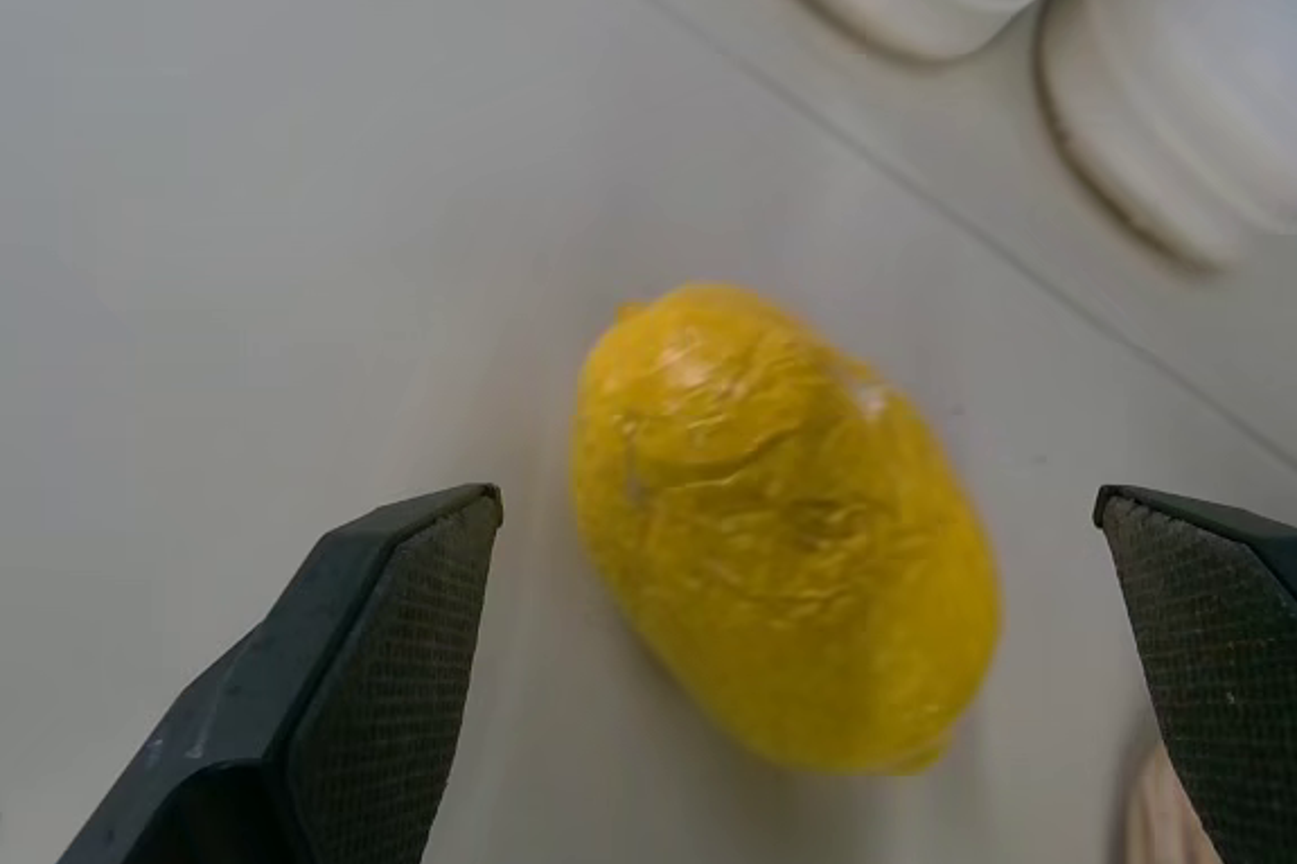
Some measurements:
Q: How wide does the lemon at [783, 531] measure? Use a full sentence.
A: The lemon at [783, 531] is approximately 5.3 cm in width.
Q: From the image, estimate how long the lemon at [783, 531] really is. Use a full sentence.
A: Based on the photo, the length of the lemon at [783, 531] is estimated at 7.5 cm.
Q: How much distance separates the camera from the lemon at [783, 531]? Use a full sentence.
A: In this image, the depth of the lemon at [783, 531] is roughly 11.9 cm.
